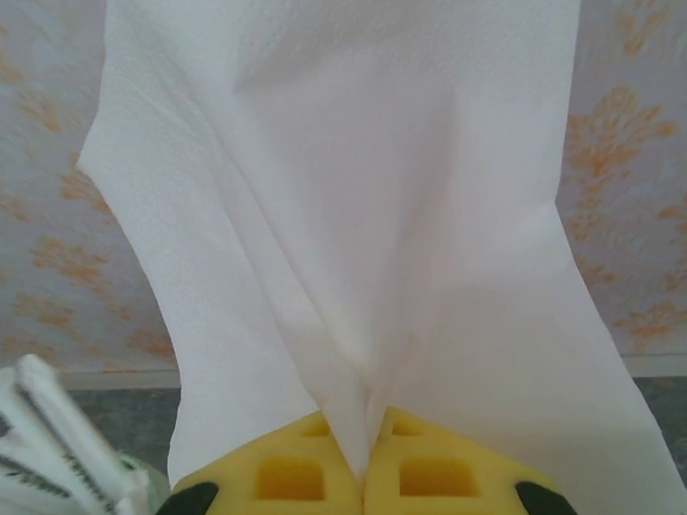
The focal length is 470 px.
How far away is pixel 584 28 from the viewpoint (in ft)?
0.62

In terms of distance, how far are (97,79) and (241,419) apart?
0.605 ft

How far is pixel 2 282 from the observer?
38.0 centimetres

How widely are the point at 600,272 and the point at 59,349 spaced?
48.4cm

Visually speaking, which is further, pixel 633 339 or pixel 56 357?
pixel 56 357

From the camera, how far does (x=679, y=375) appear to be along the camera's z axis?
14.27 inches

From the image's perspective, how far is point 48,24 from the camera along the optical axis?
0.688ft

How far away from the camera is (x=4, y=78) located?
23.4 centimetres

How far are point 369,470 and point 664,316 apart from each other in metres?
0.37

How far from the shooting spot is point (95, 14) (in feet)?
0.67

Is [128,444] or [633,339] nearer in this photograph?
[633,339]

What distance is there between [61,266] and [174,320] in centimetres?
26.3

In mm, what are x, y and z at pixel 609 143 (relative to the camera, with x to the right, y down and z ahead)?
(136, -58, 231)

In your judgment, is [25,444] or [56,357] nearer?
[25,444]

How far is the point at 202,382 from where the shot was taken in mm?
145

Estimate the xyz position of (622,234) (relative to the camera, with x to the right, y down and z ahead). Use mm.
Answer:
(173, -14, 281)

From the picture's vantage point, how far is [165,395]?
45.0 centimetres

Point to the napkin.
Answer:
(371,210)
